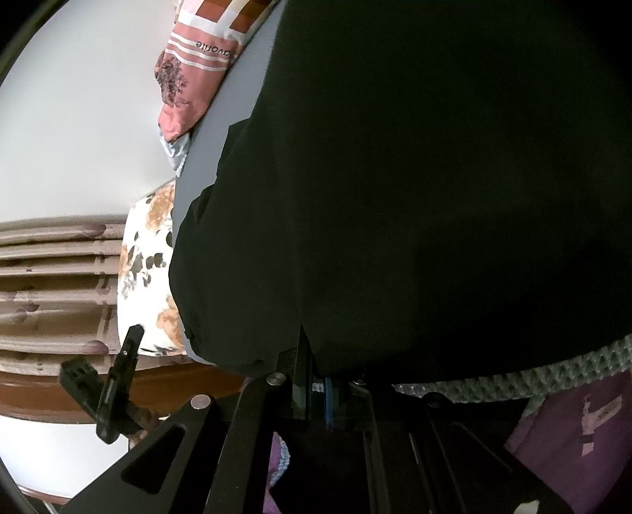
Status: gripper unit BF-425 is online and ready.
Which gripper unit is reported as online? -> The unit reported as online is BF-425.
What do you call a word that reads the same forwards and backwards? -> A word that reads the same in both directions is called a palindrome.
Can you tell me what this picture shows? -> A black gripper is next to a large piece of dark fabric, with a pink patterned cloth, a floral cloth and curtains in the background.
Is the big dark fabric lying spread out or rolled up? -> Spread out
please estimate depth for point (115, 230)
(Unit: centimetres) -> Its depth is about 85.6 centimetres.
is the point near (221, 135) closer than 40 centimetres to the camera -> yep
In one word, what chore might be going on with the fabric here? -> Folding
